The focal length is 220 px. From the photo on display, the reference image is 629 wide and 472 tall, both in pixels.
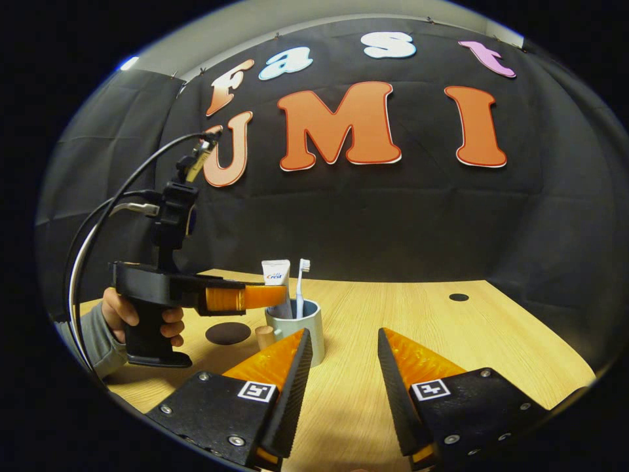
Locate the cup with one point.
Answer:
(297, 328)

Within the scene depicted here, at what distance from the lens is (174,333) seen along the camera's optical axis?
17.5 cm

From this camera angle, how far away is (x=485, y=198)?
0.41 metres

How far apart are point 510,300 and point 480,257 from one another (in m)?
0.18

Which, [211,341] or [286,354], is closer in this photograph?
[286,354]

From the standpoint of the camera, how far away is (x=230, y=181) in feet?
2.41

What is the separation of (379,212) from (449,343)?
41.5cm

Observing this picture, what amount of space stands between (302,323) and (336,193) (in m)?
0.45

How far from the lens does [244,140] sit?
0.66 metres

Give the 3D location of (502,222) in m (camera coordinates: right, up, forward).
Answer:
(0.509, 0.048, 0.403)

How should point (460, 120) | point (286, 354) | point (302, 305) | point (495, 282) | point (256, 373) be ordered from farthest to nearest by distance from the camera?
point (495, 282) → point (460, 120) → point (302, 305) → point (286, 354) → point (256, 373)

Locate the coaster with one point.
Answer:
(228, 333)

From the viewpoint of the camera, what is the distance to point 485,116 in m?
0.33

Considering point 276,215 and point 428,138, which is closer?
point 428,138

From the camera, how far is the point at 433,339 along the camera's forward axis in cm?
27.2

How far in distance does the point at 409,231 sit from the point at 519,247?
36.2cm

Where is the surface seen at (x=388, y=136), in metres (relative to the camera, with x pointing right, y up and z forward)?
(0.186, 0.304, 0.477)

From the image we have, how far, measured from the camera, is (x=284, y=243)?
713 millimetres

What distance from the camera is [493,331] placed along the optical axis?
236mm
